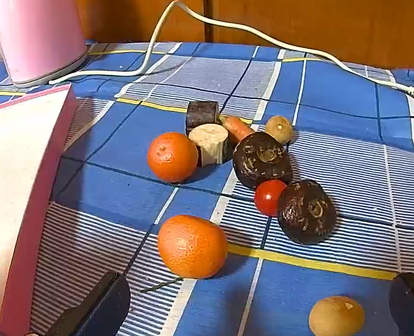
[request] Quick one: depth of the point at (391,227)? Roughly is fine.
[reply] 20 cm
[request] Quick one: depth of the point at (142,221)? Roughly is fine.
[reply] 23 cm
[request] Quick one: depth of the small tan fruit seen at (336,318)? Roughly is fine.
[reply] 14 cm
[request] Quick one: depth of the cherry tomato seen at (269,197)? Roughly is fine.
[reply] 21 cm
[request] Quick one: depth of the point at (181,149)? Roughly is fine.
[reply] 24 cm
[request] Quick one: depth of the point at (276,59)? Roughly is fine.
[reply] 43 cm
